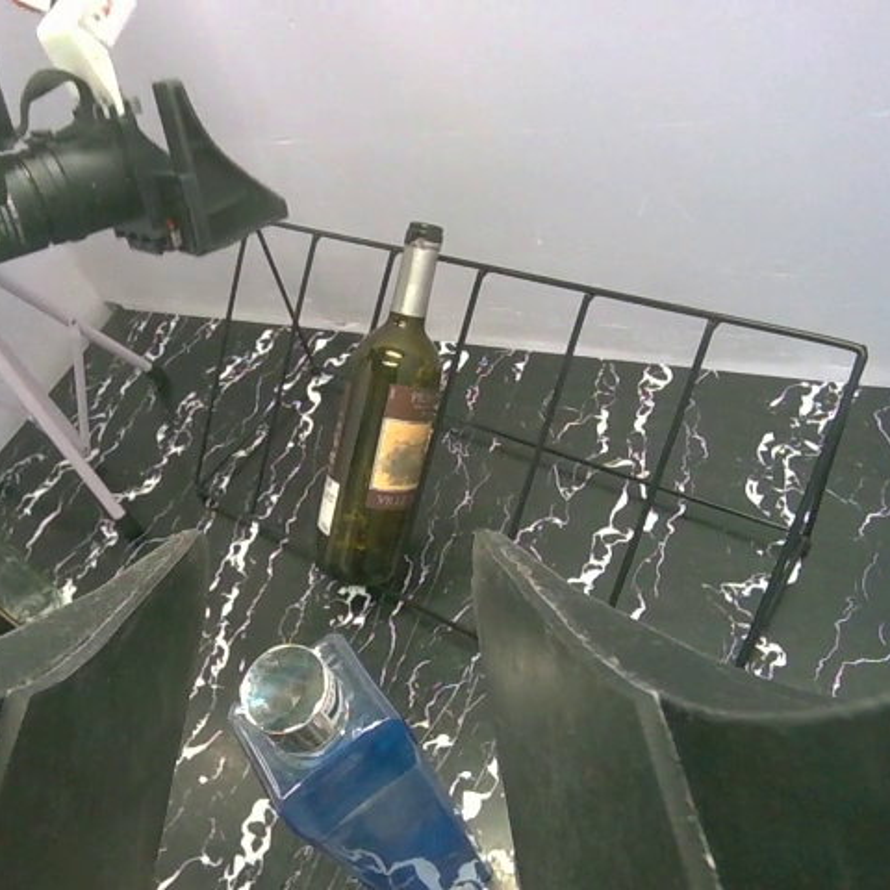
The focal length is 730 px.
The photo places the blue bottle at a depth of 10.9 inches.
